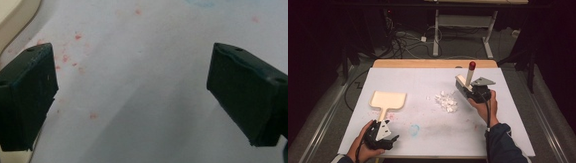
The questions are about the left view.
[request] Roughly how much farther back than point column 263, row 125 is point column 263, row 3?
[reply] About 5.4 cm
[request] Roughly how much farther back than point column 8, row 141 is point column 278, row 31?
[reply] About 5.3 cm
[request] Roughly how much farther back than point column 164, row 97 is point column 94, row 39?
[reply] About 2.0 cm
